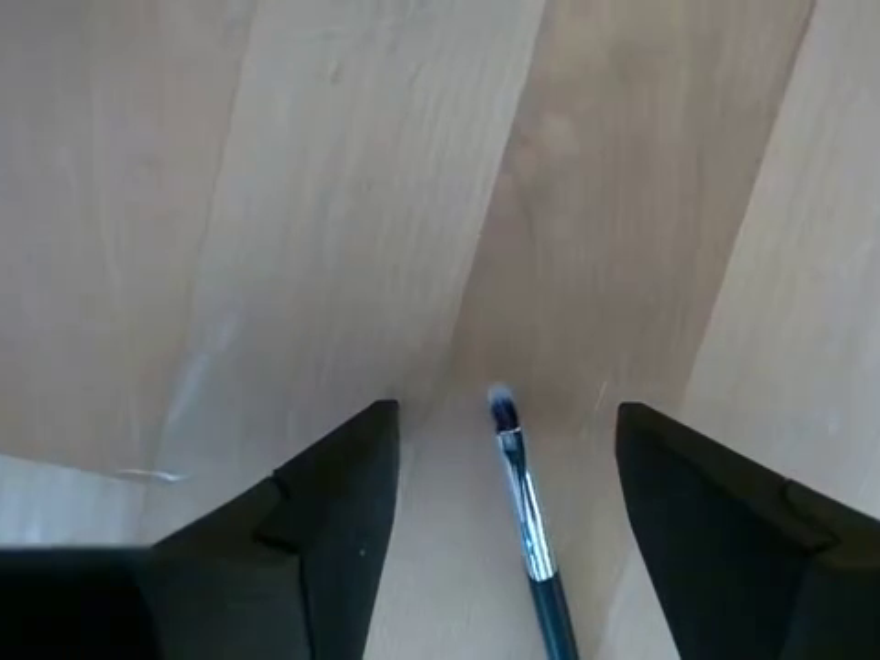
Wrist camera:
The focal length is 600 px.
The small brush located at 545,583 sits 3.5 cm from the gripper's fingertips.
